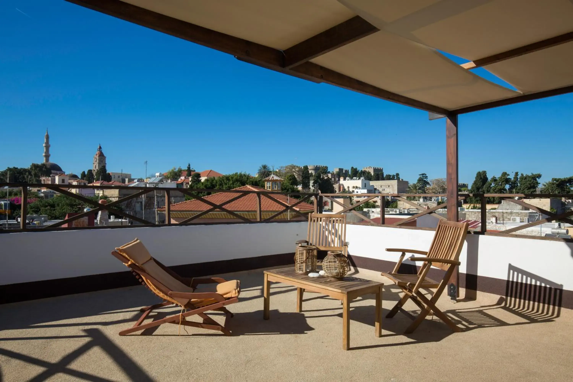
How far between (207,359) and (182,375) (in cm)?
28

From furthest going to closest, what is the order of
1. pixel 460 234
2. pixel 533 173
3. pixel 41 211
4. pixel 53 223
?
pixel 533 173 > pixel 41 211 > pixel 53 223 > pixel 460 234

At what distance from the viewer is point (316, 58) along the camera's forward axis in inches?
124

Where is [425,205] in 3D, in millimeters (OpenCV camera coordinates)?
(2430, 256, 6344)

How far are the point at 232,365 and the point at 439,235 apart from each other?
2651 millimetres

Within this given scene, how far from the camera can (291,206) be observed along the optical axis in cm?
655

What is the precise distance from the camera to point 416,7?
224cm

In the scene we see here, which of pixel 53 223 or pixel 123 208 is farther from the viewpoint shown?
pixel 123 208

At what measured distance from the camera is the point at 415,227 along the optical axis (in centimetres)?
509

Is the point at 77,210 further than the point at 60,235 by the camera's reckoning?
Yes

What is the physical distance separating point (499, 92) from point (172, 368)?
4012mm

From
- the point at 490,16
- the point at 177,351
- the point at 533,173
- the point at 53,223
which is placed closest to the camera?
the point at 490,16

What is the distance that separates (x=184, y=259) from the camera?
17.0ft

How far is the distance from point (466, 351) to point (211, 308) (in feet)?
6.83

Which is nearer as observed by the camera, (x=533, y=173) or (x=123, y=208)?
(x=123, y=208)

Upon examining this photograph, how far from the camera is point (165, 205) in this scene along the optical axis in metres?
5.40

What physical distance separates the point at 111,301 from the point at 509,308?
14.5 feet

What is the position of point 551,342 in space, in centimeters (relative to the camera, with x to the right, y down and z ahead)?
(223, 127, 305)

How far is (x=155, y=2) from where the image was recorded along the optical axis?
2.30 metres

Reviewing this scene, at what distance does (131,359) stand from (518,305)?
3.92m

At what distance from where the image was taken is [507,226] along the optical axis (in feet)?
30.9

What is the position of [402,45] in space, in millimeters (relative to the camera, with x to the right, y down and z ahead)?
(891, -1118, 2785)

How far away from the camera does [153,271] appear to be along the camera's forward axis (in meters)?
3.45
